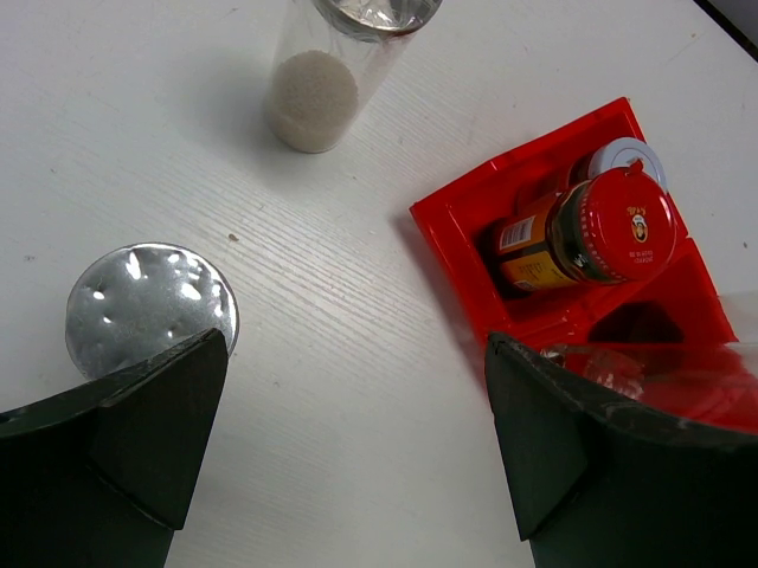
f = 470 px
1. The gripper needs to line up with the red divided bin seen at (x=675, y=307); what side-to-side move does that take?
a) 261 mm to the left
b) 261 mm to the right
b)
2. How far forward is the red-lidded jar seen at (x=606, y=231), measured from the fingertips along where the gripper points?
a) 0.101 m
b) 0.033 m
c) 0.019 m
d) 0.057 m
a)
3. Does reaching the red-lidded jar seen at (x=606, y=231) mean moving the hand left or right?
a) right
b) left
a)
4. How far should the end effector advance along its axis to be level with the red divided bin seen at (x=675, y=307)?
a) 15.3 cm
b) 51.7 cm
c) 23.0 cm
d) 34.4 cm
a)
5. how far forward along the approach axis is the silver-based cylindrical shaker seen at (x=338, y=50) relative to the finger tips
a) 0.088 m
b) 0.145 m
b)
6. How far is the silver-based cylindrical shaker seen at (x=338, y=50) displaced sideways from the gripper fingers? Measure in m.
0.011 m to the left
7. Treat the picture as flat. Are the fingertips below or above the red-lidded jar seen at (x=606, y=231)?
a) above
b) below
b)
